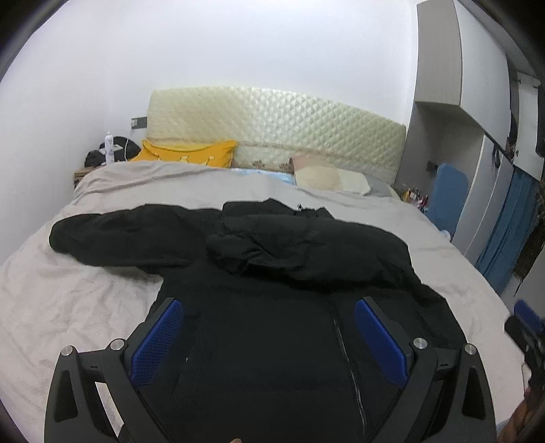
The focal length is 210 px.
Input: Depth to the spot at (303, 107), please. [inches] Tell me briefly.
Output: The depth is 42.6 inches.
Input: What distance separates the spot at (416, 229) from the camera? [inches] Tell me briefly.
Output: Looks like 29.9 inches.
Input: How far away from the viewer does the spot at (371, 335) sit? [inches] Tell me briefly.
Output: Somewhere near 3.5 inches.
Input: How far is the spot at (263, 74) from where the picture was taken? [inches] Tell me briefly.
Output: Close to 40.2 inches.
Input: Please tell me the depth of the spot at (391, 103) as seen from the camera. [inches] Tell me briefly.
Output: Maybe 42.6 inches.
